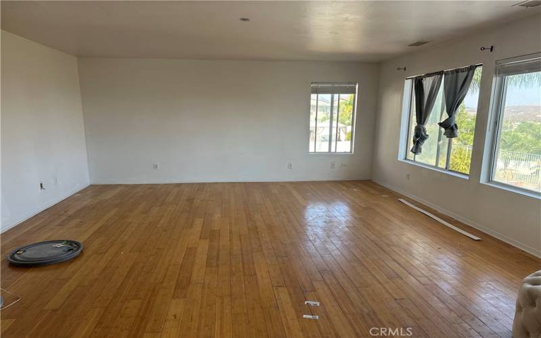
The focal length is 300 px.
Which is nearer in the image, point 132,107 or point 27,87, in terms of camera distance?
point 27,87

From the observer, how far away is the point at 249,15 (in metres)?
3.16

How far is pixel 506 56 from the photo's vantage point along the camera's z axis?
3.53 m

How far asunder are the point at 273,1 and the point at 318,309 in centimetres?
268

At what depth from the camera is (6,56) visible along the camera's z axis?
385 centimetres

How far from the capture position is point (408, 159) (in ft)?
18.9

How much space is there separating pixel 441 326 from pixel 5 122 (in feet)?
16.9

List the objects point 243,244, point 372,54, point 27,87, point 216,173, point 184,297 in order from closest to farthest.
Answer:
point 184,297, point 243,244, point 27,87, point 372,54, point 216,173

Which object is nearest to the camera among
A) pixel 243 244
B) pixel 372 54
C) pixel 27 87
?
pixel 243 244

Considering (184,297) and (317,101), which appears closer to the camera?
(184,297)

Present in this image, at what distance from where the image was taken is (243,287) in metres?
2.61

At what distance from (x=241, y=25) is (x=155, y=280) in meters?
2.90

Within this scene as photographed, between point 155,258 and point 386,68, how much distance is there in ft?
18.4

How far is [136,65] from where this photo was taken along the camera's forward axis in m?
5.97

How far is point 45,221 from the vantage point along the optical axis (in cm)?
416

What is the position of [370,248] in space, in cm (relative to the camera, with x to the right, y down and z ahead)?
(112, 89, 340)

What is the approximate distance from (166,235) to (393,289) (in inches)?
102

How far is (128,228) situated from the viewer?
392 centimetres

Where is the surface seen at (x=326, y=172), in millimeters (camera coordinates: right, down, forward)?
(1266, 84, 6867)

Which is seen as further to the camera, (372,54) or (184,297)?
(372,54)

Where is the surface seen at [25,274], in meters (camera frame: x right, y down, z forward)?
(-2.27, 0.98, 2.80)

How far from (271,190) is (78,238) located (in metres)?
3.27

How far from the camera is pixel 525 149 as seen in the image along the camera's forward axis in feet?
11.2
